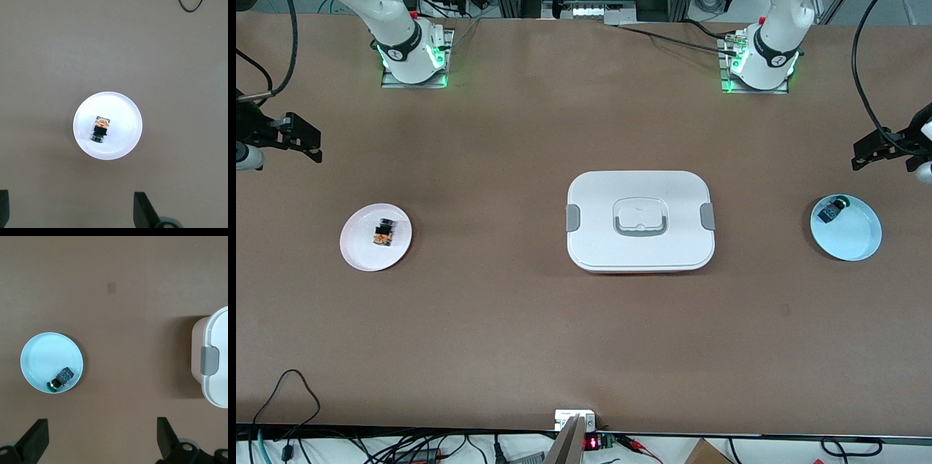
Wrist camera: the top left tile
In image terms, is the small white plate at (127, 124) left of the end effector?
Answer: No.
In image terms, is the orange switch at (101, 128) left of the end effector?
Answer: No.
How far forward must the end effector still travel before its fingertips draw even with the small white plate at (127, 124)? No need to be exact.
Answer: About 0.42m.
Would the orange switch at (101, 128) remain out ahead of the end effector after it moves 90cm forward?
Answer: No.
